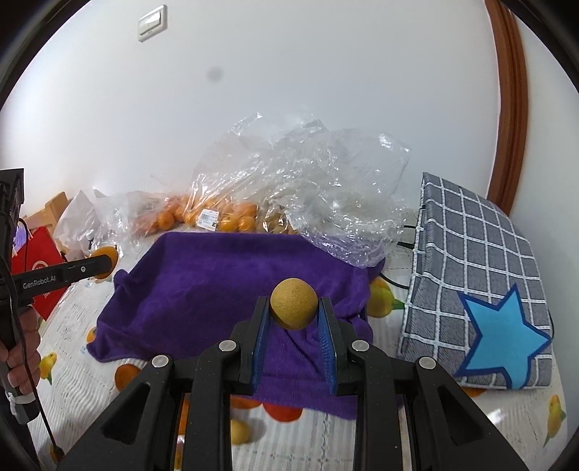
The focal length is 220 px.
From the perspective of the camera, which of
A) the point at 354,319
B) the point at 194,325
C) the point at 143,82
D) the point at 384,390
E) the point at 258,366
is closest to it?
the point at 384,390

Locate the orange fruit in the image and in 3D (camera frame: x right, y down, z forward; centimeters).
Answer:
[107,254], at (-19.7, 0.8, 17.4)

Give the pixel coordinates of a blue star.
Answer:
(505, 338)

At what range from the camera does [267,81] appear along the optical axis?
34.4 cm

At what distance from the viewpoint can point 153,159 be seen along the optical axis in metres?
0.465

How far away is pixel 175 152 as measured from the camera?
1.477 ft

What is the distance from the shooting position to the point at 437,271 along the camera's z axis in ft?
0.778

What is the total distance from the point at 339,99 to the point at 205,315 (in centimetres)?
42.8

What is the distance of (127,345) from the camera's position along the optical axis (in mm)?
189

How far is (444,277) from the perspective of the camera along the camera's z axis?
0.237m

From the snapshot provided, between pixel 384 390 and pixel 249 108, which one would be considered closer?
pixel 384 390

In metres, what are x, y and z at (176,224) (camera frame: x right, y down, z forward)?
(-0.268, -0.051, 0.455)

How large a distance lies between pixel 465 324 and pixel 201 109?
0.588m

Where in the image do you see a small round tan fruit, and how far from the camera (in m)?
(294, 302), 0.109 m

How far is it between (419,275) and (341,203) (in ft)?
0.497

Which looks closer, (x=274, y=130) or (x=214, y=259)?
(x=214, y=259)

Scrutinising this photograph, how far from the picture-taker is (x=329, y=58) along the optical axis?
0.993 feet

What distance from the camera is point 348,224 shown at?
0.308 metres

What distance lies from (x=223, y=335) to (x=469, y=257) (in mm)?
340

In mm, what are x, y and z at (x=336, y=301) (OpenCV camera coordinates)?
(49, 64, 253)
